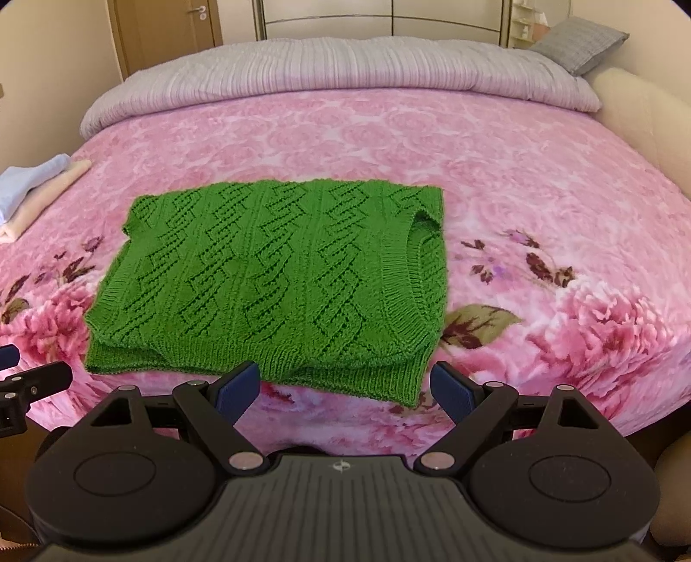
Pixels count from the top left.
- how far is the spot at <515, 153> from the spot at <112, 185> in real life
Give it in cm.
- 83.8 cm.
- depth of the spot at <208, 65>
Give it in cm.
- 79.2 cm.
- Who's closer to the camera, the spot at <515, 153> or the spot at <394, 436>?
- The spot at <394, 436>.
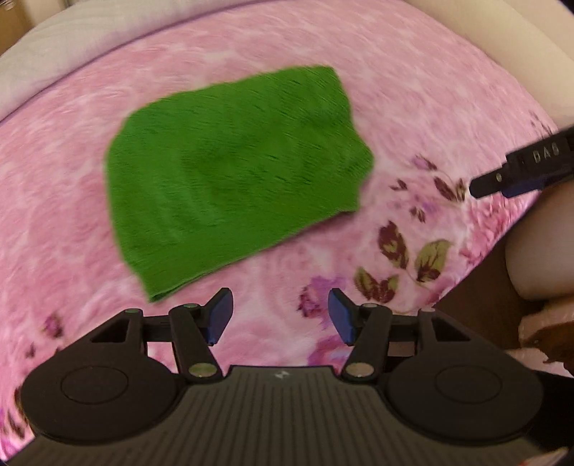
- how far is the spot at <431, 337> from the spot at <338, 10> in real life
Give it in cm.
- 91.6 cm.
- depth of the spot at <405, 143>
Give it in cm.
- 41.1 cm.
- Who's closer to the camera, the spot at <348, 203> or the spot at <431, 337>?
- The spot at <431, 337>.
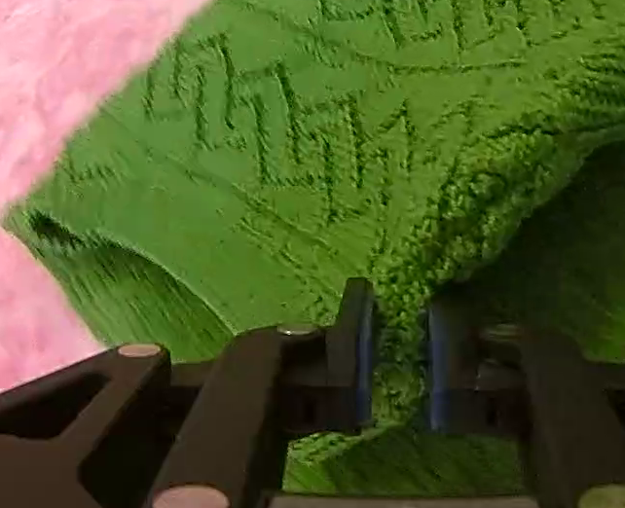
- how far is the spot at <372, 79> from the spot at <171, 23> in real life
Give it in cm.
- 23.0 cm.
- depth of the spot at <241, 433>
Give it in cm.
- 8.1 cm.
- Who's closer to the camera, the spot at <477, 232> or the spot at <345, 71>?
- The spot at <477, 232>.
